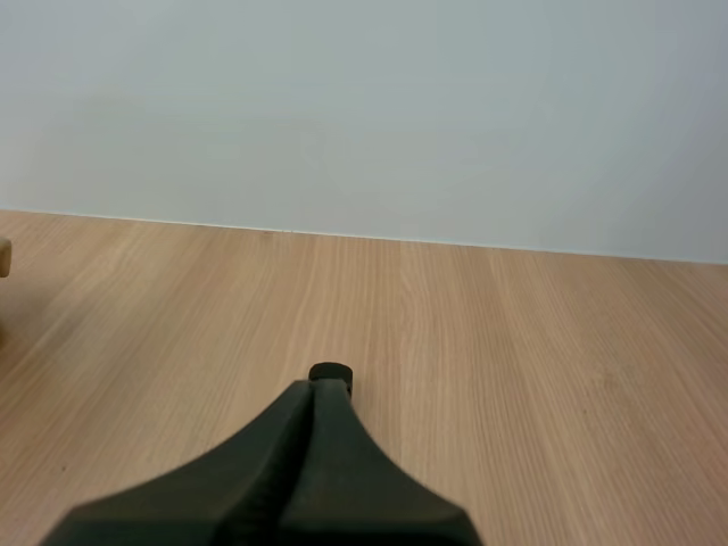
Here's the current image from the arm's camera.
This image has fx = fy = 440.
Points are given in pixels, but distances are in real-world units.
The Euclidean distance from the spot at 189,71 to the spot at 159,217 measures 150 millimetres.
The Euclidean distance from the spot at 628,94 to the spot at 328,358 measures 307 millimetres.
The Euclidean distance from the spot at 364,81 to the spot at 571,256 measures 255 millimetres.
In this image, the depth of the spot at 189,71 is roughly 351 millimetres.
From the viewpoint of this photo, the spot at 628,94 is 342 millimetres away.
